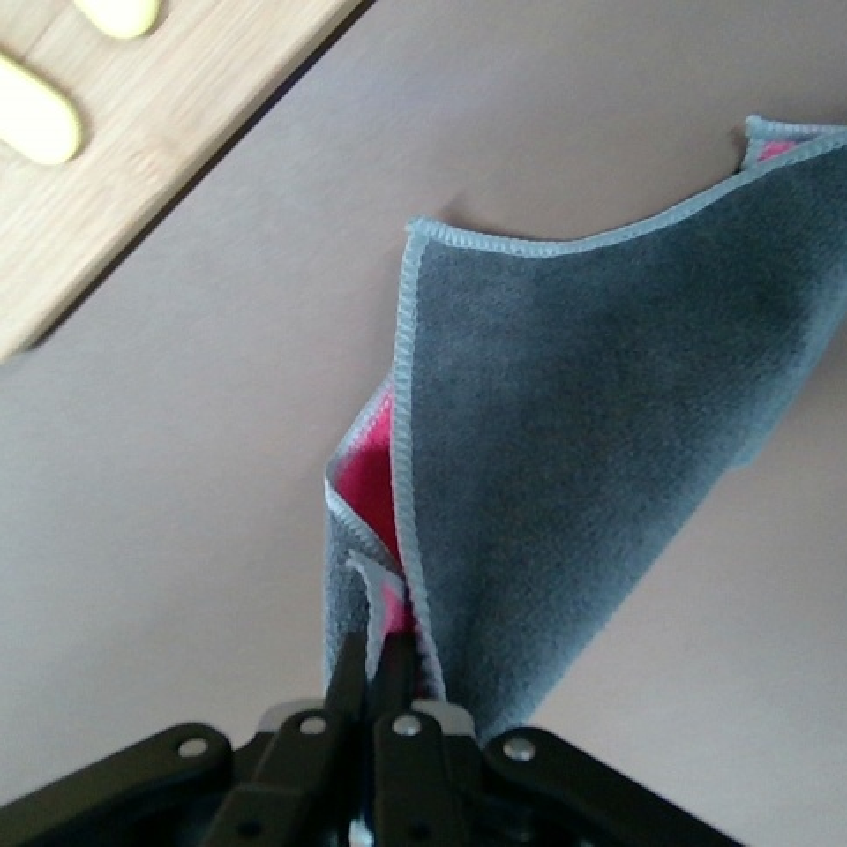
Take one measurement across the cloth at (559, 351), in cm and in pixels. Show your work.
Real size ≈ 14.0 cm
Edges: (407, 254), (735, 463)
Size in pixels = √((735 − 407)² + (463 − 254)²) = 389 px
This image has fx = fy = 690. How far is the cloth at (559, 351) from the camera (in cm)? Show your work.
Depth = focal length × real size / size in pixels = 690 × 14.0 / 389 = 24.8 cm
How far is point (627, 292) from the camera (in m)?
0.234
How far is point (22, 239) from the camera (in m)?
0.233
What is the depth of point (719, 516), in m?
0.270
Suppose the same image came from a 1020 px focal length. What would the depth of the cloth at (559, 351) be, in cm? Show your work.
Depth = focal length × real size / size in pixels = 1020 × 14.0 / 389 = 36.7 cm
